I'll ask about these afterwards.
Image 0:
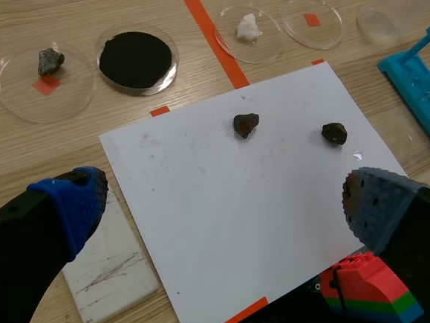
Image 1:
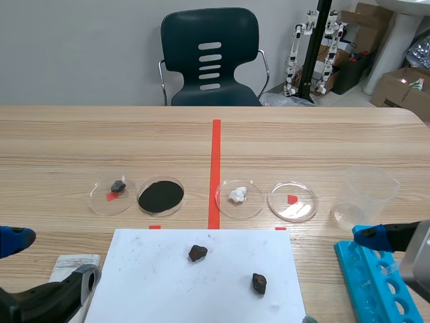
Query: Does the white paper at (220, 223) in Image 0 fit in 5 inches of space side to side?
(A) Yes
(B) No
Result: (B) No
